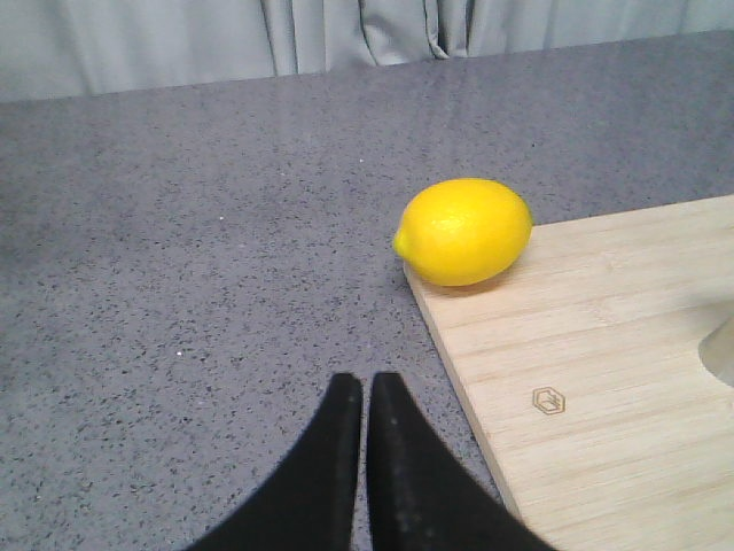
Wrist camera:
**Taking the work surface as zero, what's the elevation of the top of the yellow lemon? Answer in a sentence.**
Measured up from the work surface, the highest point of the yellow lemon is at 81 mm.

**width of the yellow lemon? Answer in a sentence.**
The estimated width of the yellow lemon is 75 mm.

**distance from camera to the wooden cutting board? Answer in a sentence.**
The wooden cutting board lies at roughly 304 mm from the camera.

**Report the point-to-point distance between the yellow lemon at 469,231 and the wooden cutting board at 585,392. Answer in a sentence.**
Measured in 3D, the distance from the yellow lemon at 469,231 to the wooden cutting board at 585,392 is 106 mm.

